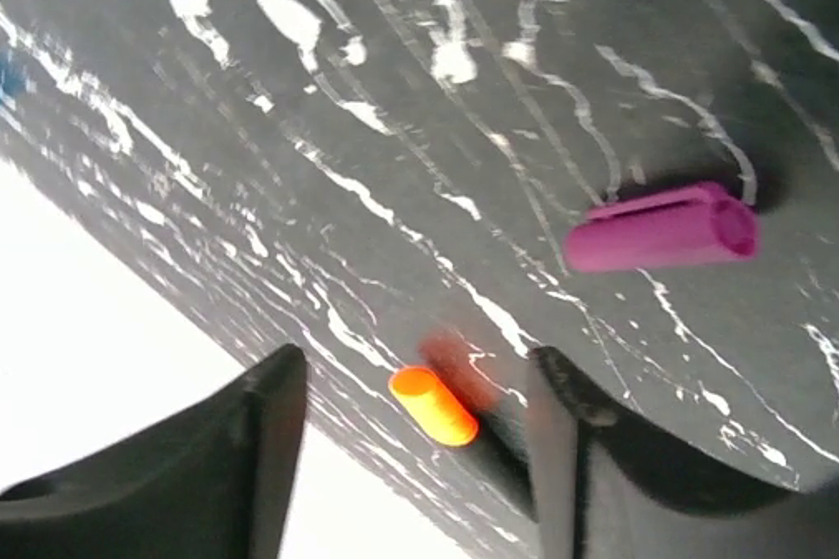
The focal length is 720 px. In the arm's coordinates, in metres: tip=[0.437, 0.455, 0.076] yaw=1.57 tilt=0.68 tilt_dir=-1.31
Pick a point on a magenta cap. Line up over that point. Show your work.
Magenta cap: pixel (685, 226)
Going straight down, the gripper lands at: (541, 211)
Offset right in the picture ≈ 0.032 m
Offset up in the picture ≈ 0.030 m, ignoring height (the point only appears below the landing spot because of the viewpoint)
Picture right, in the arm's axes = (cos(yaw), sin(yaw)) = (cos(1.57), sin(1.57)) = (0.001, 1.000)
Picture up, in the arm's axes = (-sin(yaw), cos(yaw)) = (-1.000, 0.001)
Move = offset right × picture right + offset up × picture up = 0.032 × (0.001, 1.000) + 0.030 × (-1.000, 0.001) = (-0.030, 0.032) m
Target = tip + move = (0.437, 0.455) + (-0.030, 0.032) = (0.407, 0.487) m
Length of the move = √((-0.030)² + 0.032²) = 0.044 m
Lined up before moving (within 0.02 m)? 0.044 ≥ 0.02, so no
